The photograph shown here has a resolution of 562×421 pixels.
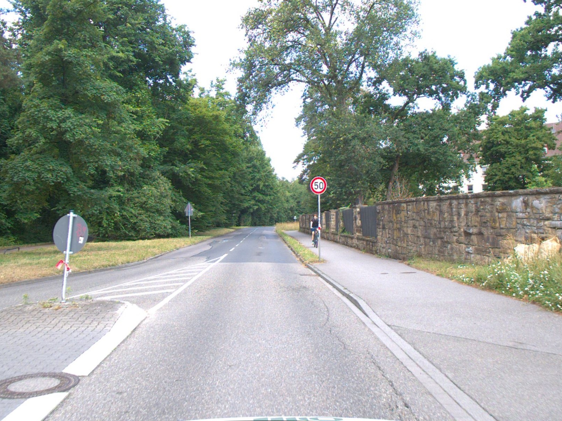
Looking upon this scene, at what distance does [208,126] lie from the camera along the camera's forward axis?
2127 inches

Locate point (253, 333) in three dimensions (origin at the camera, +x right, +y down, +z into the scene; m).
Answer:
(-0.35, 1.48, 7.13)

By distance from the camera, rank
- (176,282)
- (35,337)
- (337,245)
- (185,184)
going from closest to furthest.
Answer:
(35,337), (176,282), (337,245), (185,184)

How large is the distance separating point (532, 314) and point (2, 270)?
15812 mm

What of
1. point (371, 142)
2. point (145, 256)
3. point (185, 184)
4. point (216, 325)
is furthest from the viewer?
point (185, 184)

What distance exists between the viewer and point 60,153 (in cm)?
2643

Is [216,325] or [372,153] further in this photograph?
[372,153]

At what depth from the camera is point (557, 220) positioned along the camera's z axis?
523 inches

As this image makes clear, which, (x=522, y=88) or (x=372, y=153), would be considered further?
(x=522, y=88)

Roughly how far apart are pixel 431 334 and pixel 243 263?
12.6 metres

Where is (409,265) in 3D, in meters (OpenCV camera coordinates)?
(3.70, 1.52, 16.47)

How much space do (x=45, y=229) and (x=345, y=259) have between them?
3467 cm

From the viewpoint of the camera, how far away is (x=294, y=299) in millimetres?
10352

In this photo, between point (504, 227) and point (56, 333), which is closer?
point (56, 333)

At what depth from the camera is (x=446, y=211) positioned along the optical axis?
16651 millimetres

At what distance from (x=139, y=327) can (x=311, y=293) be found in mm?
4408

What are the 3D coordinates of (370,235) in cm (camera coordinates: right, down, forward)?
(399, 106, 2535)

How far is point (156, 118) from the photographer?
41.9 m

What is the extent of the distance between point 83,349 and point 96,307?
2060mm

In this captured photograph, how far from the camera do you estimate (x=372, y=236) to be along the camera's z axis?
23654mm

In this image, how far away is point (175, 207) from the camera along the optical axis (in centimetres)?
4946

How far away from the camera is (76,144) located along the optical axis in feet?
84.0

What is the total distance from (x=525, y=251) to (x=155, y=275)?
30.7 feet
